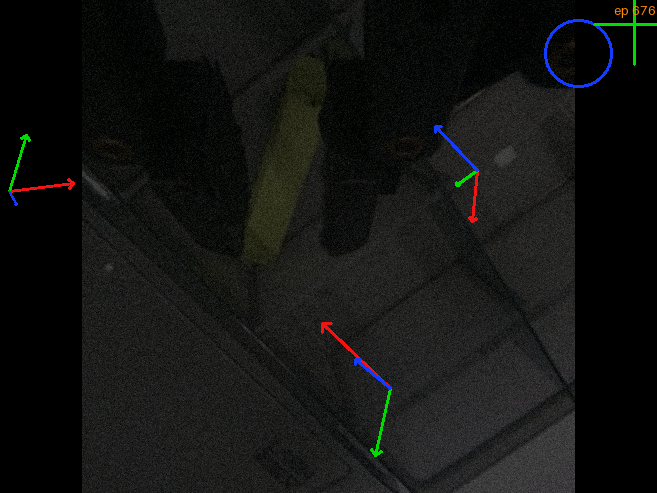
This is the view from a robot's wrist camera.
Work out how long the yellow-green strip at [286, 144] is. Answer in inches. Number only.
2.5
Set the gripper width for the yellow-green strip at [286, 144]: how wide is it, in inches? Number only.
0.6
